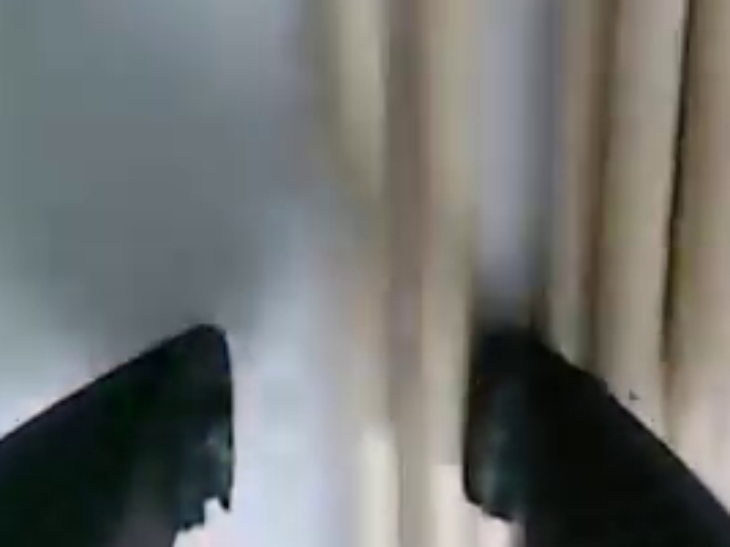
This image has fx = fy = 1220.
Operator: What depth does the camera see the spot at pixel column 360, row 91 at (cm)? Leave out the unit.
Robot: 13.5
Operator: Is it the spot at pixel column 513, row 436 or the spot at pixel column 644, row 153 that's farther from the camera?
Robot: spot at pixel column 644, row 153
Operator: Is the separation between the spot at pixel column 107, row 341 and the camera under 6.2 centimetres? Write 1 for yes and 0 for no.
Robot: 0
